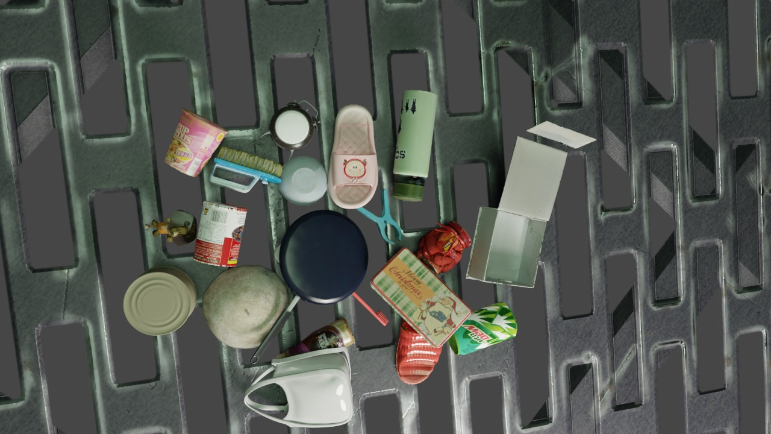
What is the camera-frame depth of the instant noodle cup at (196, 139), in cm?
108.2
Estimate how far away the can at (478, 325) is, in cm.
123.9
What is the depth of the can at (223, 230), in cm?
110.2
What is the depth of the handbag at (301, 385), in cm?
114.4
